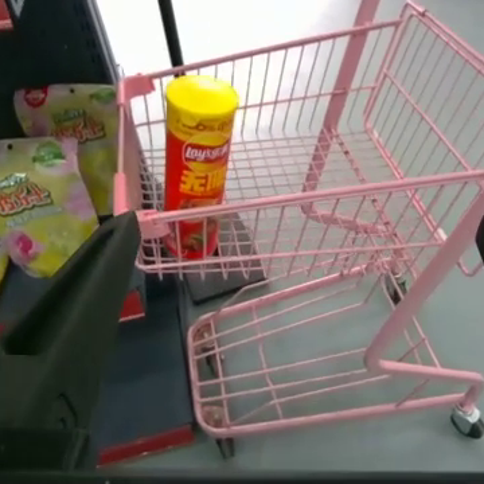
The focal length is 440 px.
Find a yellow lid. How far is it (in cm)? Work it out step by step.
Pixel: (200, 94)
Endpoints: (166, 96), (238, 96)
Apparent size = 238 - 166 = 72 px
Actual size ≈ 6.7 cm
Distance from the camera = focal length · actual size / apparent size = 440 · 6.7 / 72 = 40.9 cm
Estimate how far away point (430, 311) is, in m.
1.21
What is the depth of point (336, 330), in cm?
115.5
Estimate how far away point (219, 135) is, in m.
0.42
